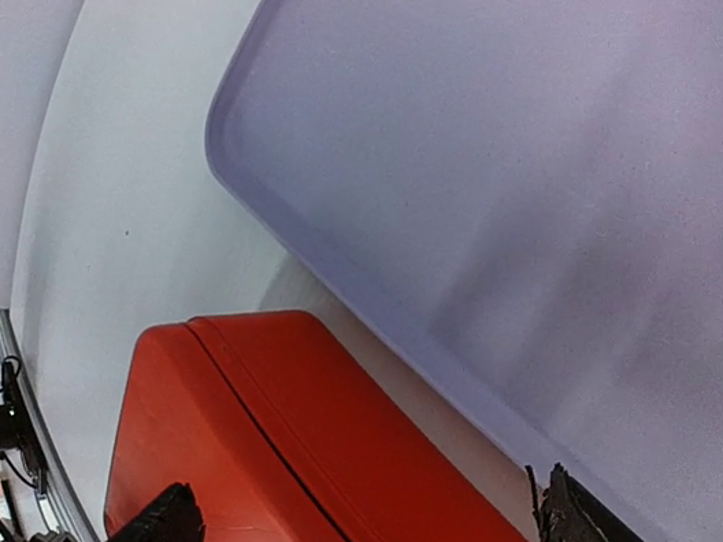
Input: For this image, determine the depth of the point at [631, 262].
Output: 12.2cm
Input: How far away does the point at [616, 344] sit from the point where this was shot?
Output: 12.5cm
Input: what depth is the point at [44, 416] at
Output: 47.6cm
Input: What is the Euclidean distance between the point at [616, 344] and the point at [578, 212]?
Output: 4.1cm
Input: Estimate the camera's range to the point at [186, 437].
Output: 13.4cm
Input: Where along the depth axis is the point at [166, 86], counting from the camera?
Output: 28.5cm
